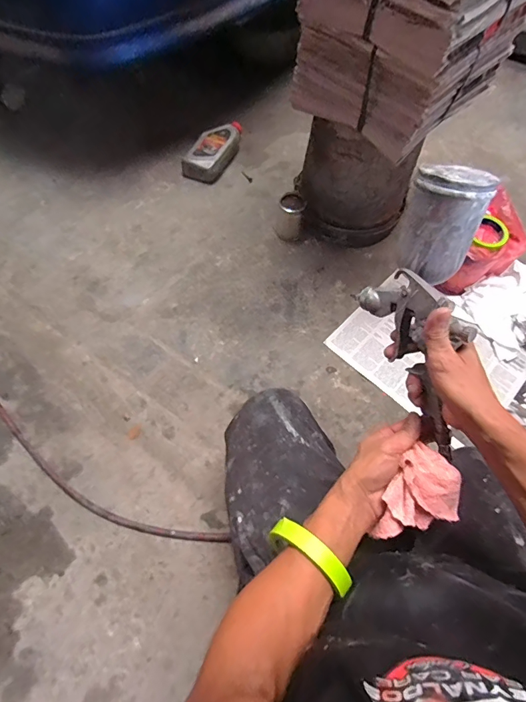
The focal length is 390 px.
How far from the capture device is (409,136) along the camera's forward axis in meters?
0.73

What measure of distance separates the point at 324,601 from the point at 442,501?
0.543 ft

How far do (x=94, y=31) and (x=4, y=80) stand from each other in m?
0.62

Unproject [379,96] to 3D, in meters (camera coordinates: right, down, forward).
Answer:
(0.214, -0.466, 0.711)

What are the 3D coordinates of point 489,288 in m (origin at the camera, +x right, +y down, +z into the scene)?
(0.575, -0.158, 0.987)

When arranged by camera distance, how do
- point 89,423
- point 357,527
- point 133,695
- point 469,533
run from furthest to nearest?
1. point 89,423
2. point 133,695
3. point 469,533
4. point 357,527

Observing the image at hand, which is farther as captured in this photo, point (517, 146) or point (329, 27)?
point (517, 146)

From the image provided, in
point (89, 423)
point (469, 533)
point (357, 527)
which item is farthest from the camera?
point (89, 423)

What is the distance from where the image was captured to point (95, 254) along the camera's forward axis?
1.02m

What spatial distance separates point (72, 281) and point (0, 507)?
0.53 meters

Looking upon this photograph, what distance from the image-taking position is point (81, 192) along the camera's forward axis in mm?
1126

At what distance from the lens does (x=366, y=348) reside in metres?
0.92

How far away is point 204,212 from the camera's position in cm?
111.0

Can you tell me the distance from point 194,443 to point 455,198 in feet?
2.19

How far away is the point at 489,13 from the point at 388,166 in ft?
1.02

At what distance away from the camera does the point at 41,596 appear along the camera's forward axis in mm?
711

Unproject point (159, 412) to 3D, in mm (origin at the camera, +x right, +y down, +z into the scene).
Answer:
(-232, 138, 870)

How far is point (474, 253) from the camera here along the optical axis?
893mm

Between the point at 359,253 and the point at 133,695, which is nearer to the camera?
the point at 133,695

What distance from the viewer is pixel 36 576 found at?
0.72 m

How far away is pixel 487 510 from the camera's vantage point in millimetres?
551

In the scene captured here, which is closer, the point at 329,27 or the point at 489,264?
the point at 329,27

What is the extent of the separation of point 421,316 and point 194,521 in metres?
0.60
